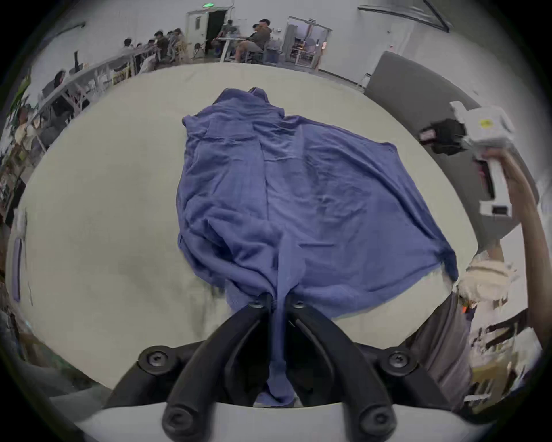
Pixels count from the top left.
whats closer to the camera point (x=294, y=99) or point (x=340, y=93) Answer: point (x=294, y=99)
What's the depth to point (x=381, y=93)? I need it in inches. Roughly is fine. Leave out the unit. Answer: 33
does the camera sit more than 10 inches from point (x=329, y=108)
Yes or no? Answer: Yes.
